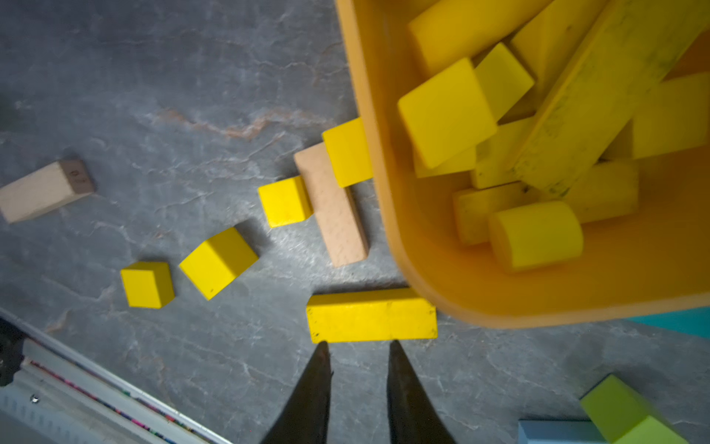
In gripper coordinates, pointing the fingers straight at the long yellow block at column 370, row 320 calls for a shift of 0.01 m to the right and 0.05 m down.
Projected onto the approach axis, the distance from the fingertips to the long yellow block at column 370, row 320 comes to 0.06 m.
